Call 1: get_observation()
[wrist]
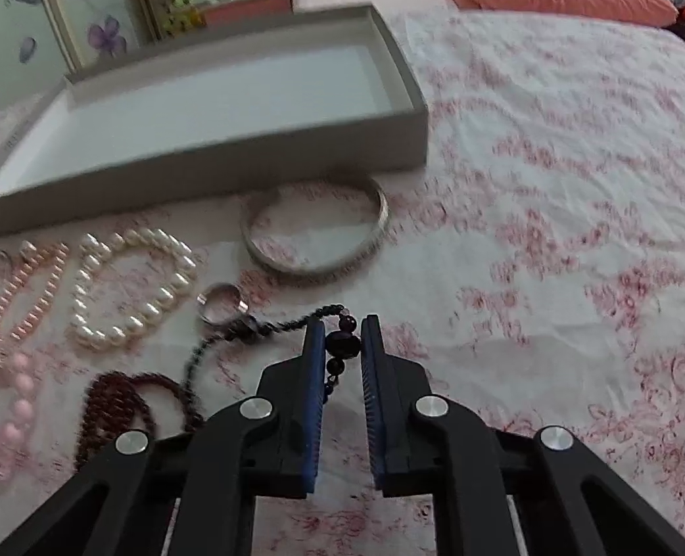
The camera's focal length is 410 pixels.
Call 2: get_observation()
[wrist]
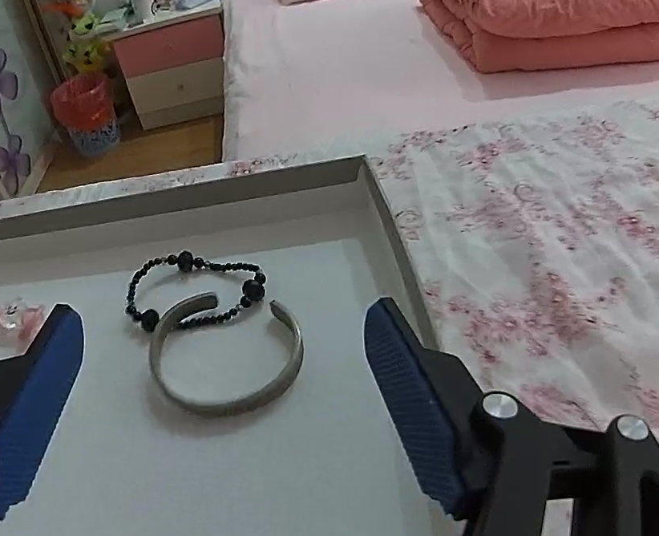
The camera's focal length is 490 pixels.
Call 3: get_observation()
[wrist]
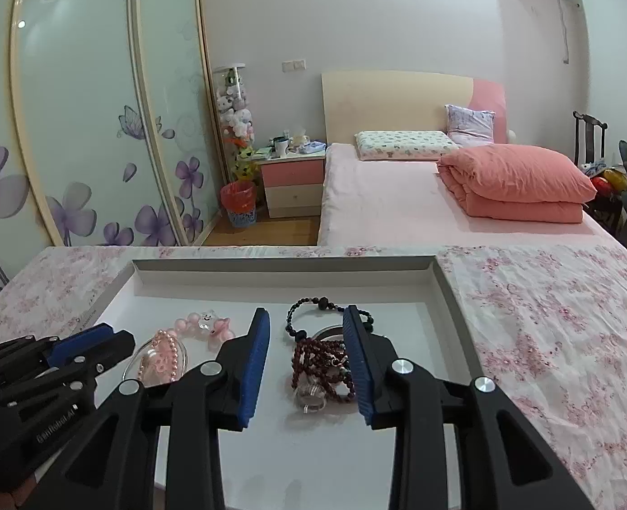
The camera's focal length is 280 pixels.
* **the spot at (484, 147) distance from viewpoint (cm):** 102.9
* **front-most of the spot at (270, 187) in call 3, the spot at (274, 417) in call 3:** spot at (274, 417) in call 3
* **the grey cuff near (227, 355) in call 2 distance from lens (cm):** 21.9
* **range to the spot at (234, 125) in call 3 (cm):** 181.7
